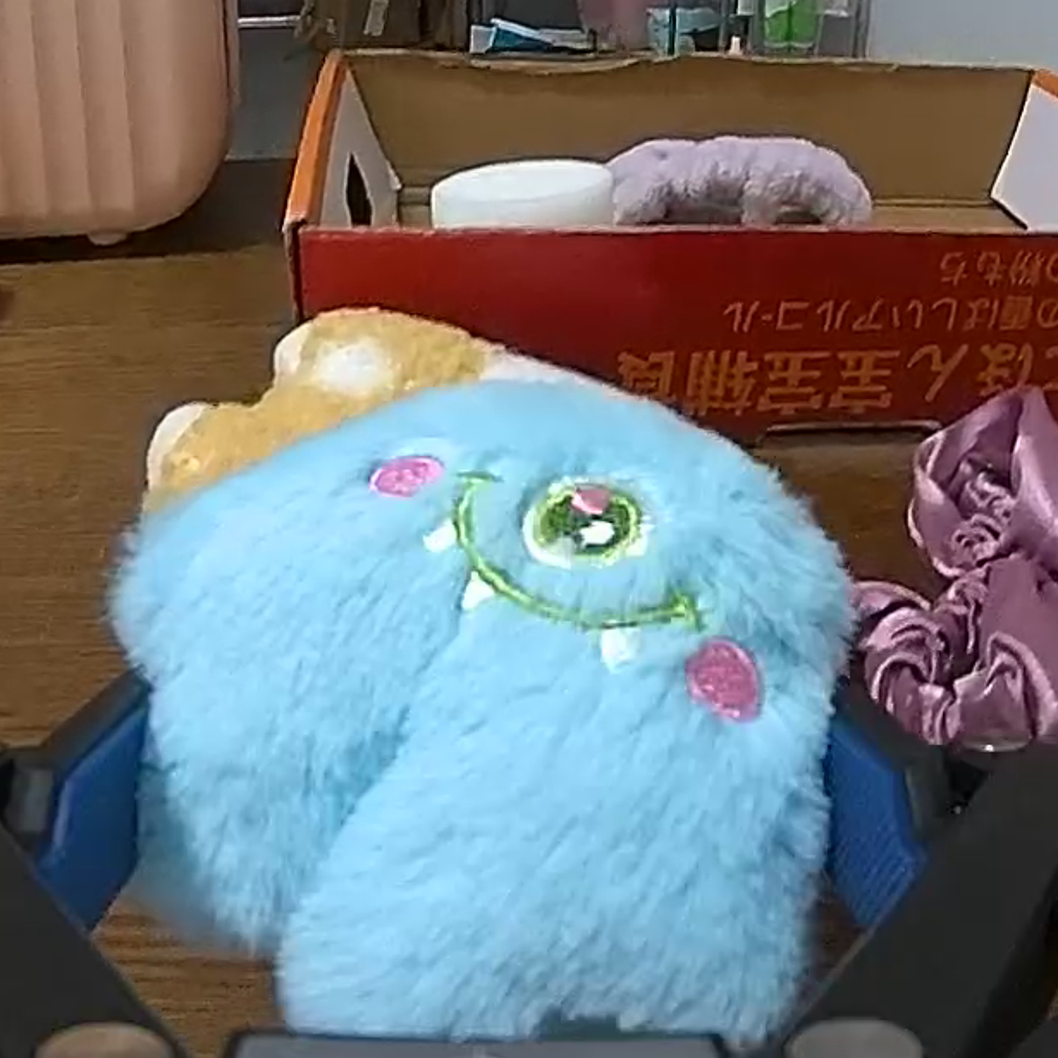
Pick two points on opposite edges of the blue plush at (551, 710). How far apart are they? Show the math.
True size ≈ 7.1 cm
Endpoints: (151, 708), (827, 712)
Size in pixels = √((827 - 151)² + (712 - 708)²) = 676 px
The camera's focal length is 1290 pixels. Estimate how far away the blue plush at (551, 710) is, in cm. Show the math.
Distance = focal length · true size / size in pixels = 1290 · 7.1 / 676 = 13.5 cm
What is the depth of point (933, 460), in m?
0.274
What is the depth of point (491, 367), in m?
0.310
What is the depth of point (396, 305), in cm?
34.6
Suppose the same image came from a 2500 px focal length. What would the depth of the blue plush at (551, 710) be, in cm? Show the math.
Distance = focal length · true size / size in pixels = 2500 · 7.1 / 676 = 26.3 cm
